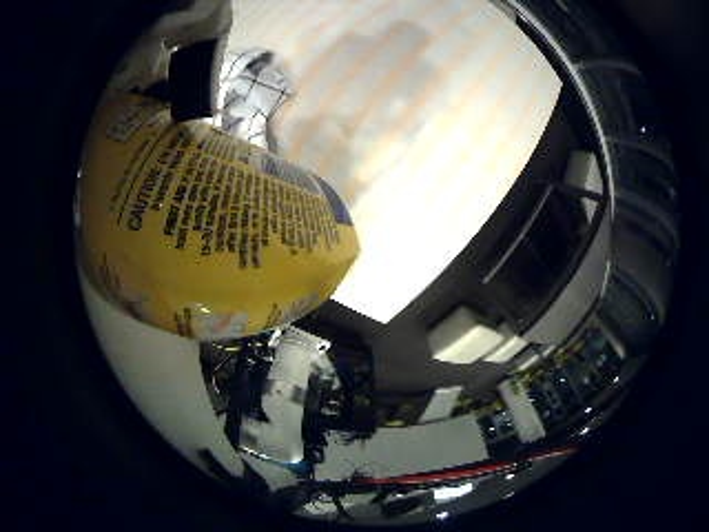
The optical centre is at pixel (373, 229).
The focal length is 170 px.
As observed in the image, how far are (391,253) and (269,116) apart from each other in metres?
0.360

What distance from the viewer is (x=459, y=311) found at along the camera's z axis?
121.9 cm

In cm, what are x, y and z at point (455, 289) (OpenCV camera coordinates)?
(60.3, 54.1, 117.5)

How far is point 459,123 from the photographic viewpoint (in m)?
0.277

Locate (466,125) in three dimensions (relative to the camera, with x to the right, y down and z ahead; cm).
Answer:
(17.4, -18.6, 27.9)

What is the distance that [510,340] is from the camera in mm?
1271

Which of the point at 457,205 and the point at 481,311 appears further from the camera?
the point at 481,311

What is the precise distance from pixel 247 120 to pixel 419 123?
317mm

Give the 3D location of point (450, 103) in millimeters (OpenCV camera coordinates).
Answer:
(140, -224, 265)

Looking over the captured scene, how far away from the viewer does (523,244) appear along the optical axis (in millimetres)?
1132

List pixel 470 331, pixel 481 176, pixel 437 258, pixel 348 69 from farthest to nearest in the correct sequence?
pixel 470 331 → pixel 437 258 → pixel 481 176 → pixel 348 69

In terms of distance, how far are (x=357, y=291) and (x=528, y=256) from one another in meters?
1.644

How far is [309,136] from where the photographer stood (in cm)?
26.9

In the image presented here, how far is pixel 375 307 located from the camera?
0.385m

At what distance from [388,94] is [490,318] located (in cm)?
204.3

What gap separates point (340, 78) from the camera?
241 millimetres

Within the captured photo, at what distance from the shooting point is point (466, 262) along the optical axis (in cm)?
110.8

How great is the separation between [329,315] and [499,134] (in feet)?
4.610

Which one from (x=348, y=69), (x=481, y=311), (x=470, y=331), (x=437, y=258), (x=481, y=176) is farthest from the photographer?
(x=481, y=311)

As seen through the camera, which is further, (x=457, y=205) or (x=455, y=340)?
(x=455, y=340)

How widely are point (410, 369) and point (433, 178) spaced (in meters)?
2.248

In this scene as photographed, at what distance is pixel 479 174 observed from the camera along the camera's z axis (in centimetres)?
30.8

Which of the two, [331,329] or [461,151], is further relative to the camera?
[331,329]
